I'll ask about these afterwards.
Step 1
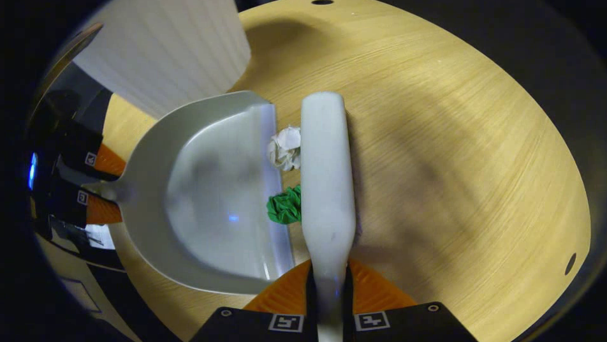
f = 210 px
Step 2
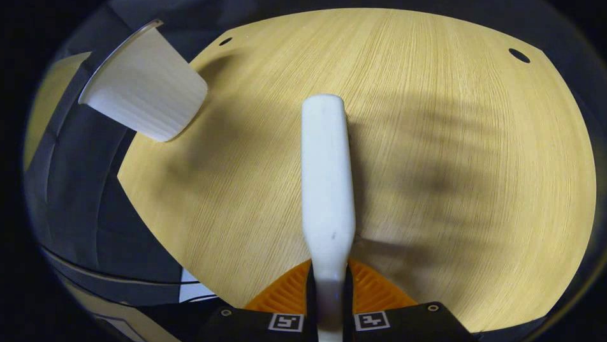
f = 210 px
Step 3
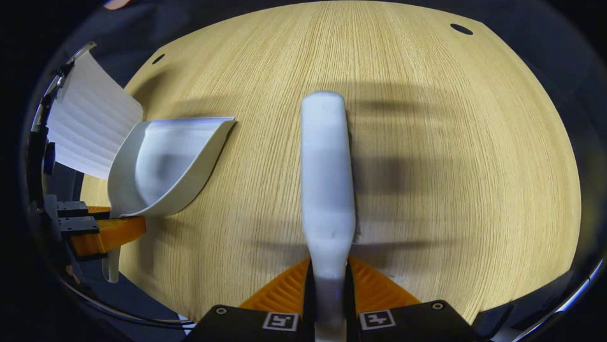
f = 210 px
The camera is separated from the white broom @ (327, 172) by 11.6 cm.
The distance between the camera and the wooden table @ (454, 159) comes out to 14.3 cm.
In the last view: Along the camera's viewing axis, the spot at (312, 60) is 22.3 cm out.
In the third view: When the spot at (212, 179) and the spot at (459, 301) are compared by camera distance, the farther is the spot at (212, 179).
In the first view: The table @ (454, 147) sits 15.5 cm from the camera.
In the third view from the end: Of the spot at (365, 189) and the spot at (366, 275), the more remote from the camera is the spot at (365, 189).
